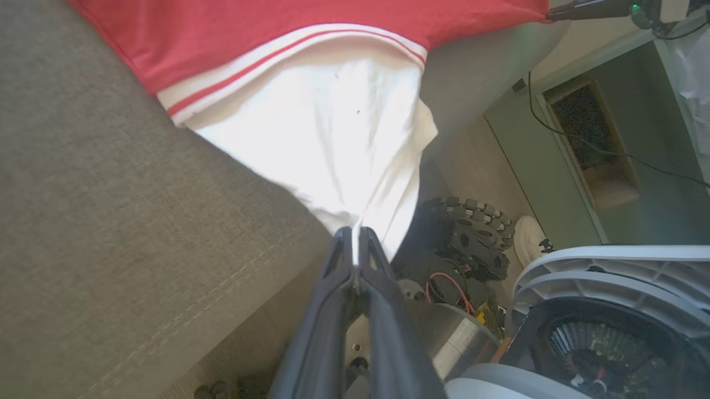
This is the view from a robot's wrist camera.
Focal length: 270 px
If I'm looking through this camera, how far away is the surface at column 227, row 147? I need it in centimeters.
Approximately 13.6 centimeters
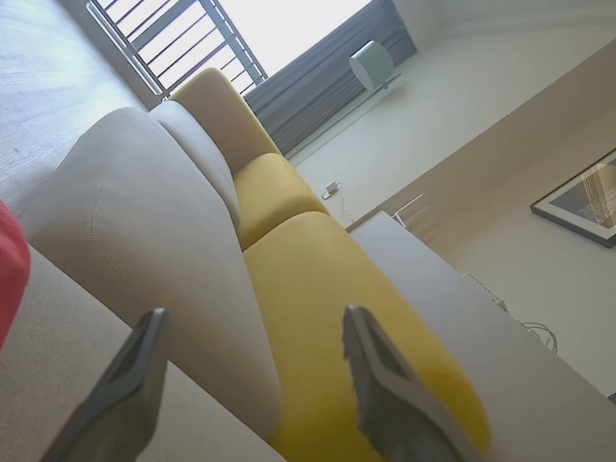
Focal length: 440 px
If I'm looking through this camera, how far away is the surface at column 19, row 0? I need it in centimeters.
Approximately 191.6 centimeters
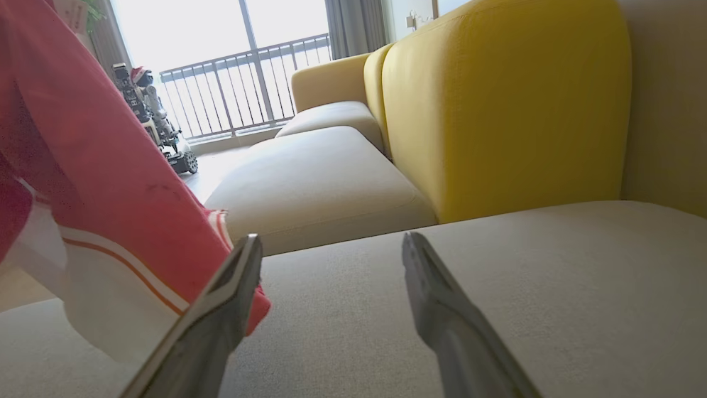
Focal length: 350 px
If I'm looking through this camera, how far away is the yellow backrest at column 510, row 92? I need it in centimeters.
Approximately 53.0 centimeters
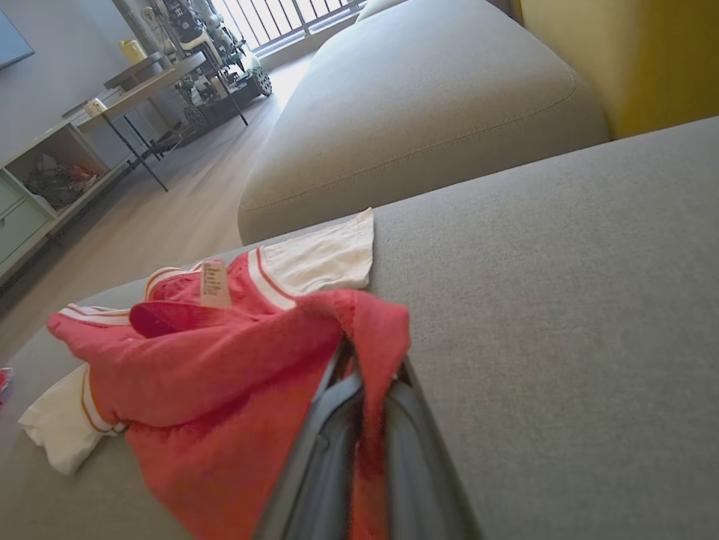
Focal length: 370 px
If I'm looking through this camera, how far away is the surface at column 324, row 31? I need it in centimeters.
Approximately 270.9 centimeters
